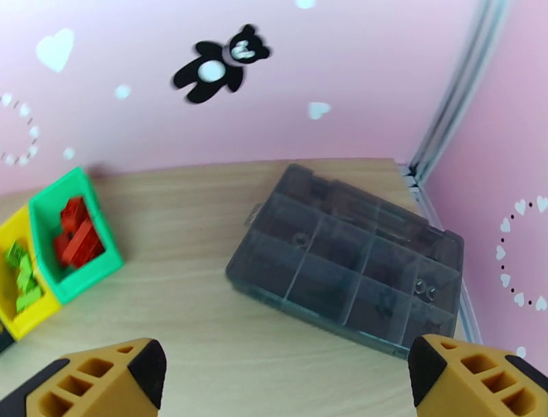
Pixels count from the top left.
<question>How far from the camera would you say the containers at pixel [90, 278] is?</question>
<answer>approximately 31 centimeters</answer>
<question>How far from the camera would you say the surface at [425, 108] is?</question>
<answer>approximately 45 centimeters</answer>
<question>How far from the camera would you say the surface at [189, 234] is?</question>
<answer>approximately 41 centimeters</answer>
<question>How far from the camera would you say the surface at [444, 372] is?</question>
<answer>approximately 7 centimeters</answer>
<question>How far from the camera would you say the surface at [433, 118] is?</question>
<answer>approximately 47 centimeters</answer>
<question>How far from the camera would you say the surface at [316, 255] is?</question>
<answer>approximately 34 centimeters</answer>
